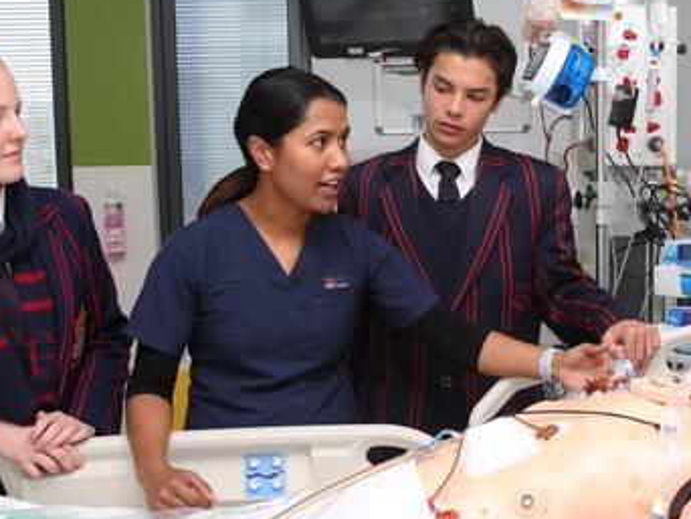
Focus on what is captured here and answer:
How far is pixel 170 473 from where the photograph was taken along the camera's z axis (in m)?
1.75

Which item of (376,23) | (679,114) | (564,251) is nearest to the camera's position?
(564,251)

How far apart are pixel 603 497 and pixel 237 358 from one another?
0.80m

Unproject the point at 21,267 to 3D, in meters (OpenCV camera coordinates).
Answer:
(-0.58, 0.01, 1.95)

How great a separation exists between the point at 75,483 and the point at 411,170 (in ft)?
3.07

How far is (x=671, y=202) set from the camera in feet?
9.82

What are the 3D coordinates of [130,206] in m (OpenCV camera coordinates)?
(-0.87, -0.22, 4.38)

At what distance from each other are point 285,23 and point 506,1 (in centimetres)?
94

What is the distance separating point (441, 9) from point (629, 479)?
1692 mm

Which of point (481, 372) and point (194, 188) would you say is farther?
point (194, 188)

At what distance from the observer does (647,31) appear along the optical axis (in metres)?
2.87

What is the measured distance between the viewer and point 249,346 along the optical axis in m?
1.94

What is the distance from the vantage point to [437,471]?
1.49 meters

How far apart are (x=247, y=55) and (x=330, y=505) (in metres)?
3.26

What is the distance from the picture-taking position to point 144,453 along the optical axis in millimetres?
1796

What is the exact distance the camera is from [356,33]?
2901 mm

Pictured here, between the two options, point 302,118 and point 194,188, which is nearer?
point 302,118

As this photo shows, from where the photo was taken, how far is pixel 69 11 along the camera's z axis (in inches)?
169

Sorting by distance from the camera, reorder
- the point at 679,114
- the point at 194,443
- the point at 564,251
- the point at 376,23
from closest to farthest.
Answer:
the point at 194,443 → the point at 564,251 → the point at 376,23 → the point at 679,114

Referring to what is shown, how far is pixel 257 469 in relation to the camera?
6.18 ft

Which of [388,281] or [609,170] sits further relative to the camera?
[609,170]

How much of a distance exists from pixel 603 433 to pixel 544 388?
112cm

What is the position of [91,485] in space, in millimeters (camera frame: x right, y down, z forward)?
(-440, 395, 1891)
